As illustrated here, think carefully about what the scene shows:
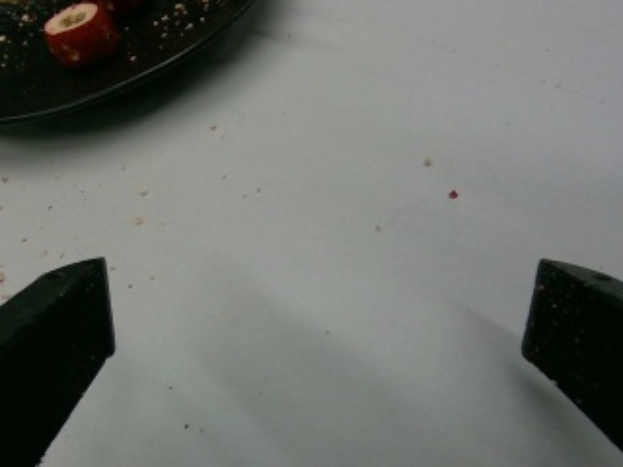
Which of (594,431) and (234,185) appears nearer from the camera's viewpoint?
(594,431)

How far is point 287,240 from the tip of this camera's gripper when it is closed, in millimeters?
24

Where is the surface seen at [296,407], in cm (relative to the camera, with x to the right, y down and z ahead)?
(-0.4, 4.4, 10.6)

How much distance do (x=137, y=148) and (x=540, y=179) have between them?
146 millimetres

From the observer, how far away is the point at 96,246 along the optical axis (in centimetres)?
14.3

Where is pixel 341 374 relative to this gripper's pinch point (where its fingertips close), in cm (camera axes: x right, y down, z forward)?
(0.8, 3.0, -0.3)

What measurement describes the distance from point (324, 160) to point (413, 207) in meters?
0.036

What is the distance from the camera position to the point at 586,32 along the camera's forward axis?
0.556 feet

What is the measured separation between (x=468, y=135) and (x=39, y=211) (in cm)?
16.1

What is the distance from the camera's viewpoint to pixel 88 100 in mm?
153

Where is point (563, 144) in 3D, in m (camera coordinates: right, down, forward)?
(0.080, -0.028, 0.141)

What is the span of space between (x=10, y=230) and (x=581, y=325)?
0.588ft

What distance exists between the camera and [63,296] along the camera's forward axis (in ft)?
0.225

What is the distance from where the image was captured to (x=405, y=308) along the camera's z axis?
0.386ft

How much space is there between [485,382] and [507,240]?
42 millimetres

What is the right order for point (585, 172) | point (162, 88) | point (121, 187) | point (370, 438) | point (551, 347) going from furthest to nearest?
point (162, 88), point (121, 187), point (585, 172), point (370, 438), point (551, 347)

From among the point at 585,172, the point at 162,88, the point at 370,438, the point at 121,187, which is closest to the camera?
the point at 370,438

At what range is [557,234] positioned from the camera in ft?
0.408

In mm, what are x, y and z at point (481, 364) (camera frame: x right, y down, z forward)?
(42, 32, 107)

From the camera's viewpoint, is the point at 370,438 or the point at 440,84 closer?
the point at 370,438

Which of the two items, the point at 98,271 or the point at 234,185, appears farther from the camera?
the point at 234,185

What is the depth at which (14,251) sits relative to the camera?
146mm

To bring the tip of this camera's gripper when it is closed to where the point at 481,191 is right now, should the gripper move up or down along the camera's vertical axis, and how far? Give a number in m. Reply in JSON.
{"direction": "up", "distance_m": 0.019}

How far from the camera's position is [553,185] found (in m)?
0.134

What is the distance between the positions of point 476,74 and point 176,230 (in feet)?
0.413

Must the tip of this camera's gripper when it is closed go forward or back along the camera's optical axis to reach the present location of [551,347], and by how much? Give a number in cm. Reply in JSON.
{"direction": "back", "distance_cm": 3.3}

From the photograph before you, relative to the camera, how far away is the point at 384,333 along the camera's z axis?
0.114 metres
